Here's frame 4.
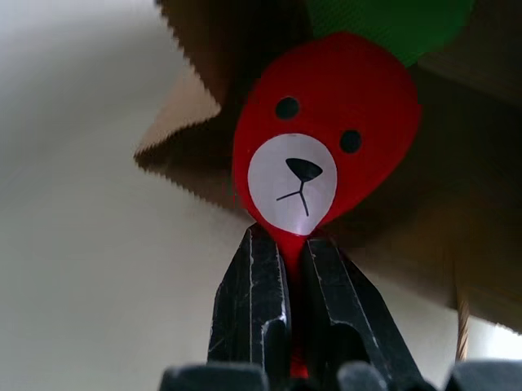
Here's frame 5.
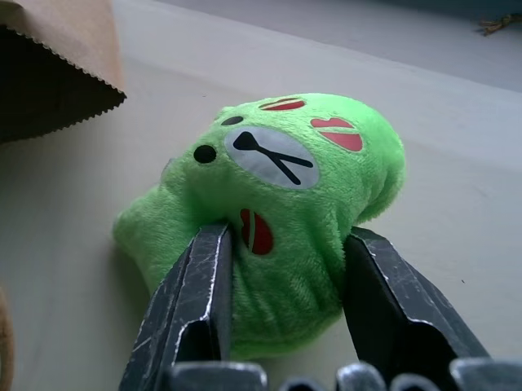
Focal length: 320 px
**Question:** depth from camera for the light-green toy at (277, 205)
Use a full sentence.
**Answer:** The image puts the light-green toy at (277, 205) at a depth of 8.3 centimeters.

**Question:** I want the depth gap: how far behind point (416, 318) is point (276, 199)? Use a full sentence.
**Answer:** From the camera, point (276, 199) is more distant than point (416, 318) by 2.2 centimeters.

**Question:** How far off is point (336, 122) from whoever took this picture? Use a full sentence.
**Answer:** The camera is separated from point (336, 122) by 9.5 centimeters.

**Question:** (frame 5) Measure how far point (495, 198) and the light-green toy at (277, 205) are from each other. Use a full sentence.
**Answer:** The straight-line distance between point (495, 198) and the light-green toy at (277, 205) is 11.4 centimeters.

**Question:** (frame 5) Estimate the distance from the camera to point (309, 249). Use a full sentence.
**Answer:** The distance from the camera to point (309, 249) is 8.2 centimeters.

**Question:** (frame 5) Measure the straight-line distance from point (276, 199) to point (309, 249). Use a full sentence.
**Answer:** The straight-line distance between point (276, 199) and point (309, 249) is 1.5 centimeters.

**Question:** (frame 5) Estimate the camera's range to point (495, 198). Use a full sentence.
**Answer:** The depth of point (495, 198) is 13.9 centimeters.

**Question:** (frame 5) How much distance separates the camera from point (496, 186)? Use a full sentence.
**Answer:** Point (496, 186) sits 14.3 centimeters from the camera.

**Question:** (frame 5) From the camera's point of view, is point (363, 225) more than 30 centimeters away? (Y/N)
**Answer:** N

